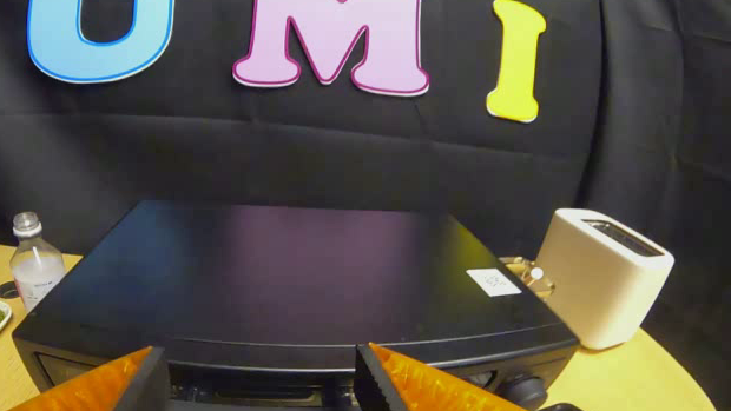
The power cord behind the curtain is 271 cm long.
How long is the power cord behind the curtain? 271 cm
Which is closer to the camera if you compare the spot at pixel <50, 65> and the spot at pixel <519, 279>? The spot at pixel <519, 279>, by the look of it.
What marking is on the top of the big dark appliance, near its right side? It has a white label with a small dark printed pattern.
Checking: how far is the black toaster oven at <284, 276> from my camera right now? Looks like 22.9 cm.
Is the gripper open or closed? The gripper is open, with its two fingers apart.
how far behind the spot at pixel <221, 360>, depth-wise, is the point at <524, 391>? Approximately 4.5 cm.
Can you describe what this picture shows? A gripper with orange fingers faces a large black appliance on a table, with a white toaster and a plastic bottle to the sides and colourful letters on a black cloth behind.
